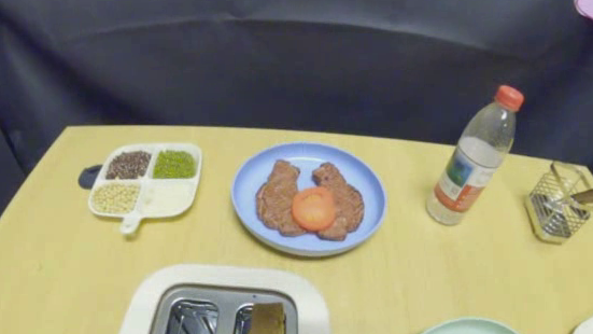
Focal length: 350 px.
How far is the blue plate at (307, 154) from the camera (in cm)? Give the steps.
Real size ≈ 20.7 cm
Edges: (233, 199), (385, 199)
Size in pixels = 385 - 233 = 152 px
Depth = focal length × real size / size in pixels = 350 × 20.7 / 152 = 47.7 cm
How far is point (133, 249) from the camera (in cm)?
40.2
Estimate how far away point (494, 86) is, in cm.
58.5
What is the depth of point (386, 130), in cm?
70.4
